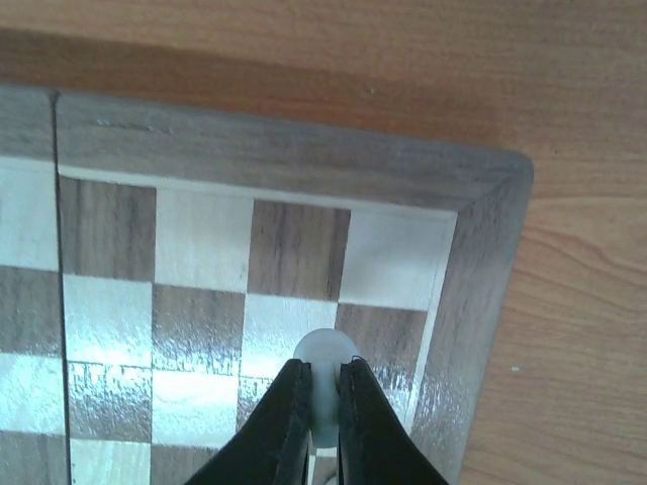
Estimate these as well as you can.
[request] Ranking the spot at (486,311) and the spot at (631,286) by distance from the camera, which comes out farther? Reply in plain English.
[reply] It would be the spot at (631,286).
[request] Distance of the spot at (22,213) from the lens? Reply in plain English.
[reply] Depth: 11.9 centimetres.
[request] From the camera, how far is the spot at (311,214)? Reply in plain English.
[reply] That's 12.1 centimetres.
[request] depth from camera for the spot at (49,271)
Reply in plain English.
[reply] Around 12.3 centimetres.
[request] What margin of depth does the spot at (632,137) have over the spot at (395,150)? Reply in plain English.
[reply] By about 2.6 centimetres.
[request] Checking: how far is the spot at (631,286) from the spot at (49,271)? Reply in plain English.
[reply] It's about 21.3 centimetres.
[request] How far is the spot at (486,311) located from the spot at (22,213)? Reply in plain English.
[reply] 15.0 centimetres
